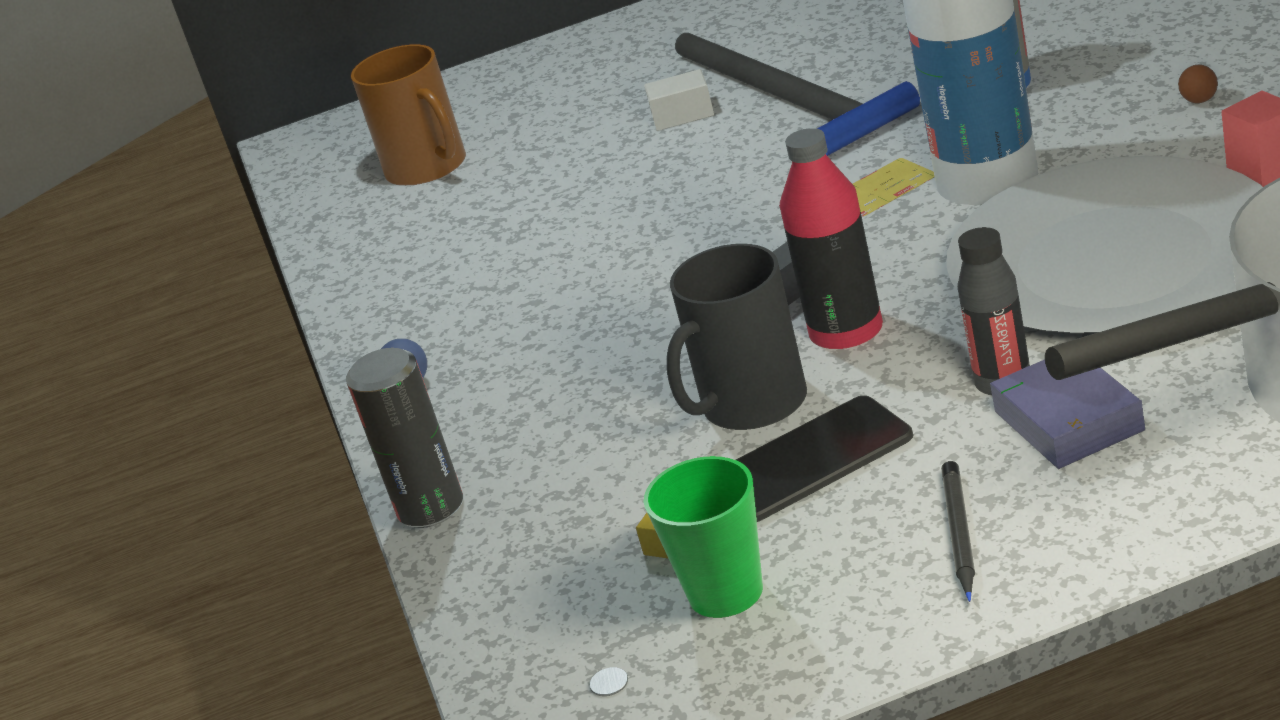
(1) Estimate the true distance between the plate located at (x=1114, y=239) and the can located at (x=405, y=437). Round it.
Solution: about 2 ft
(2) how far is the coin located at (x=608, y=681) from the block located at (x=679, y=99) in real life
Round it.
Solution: about 3 ft
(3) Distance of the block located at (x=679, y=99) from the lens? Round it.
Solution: about 7 ft
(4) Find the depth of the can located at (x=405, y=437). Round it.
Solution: about 5 ft
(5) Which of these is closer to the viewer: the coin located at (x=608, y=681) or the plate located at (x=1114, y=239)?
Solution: the coin
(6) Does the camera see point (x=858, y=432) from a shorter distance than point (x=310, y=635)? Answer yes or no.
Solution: yes
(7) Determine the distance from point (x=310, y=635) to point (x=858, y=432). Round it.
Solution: about 5 ft
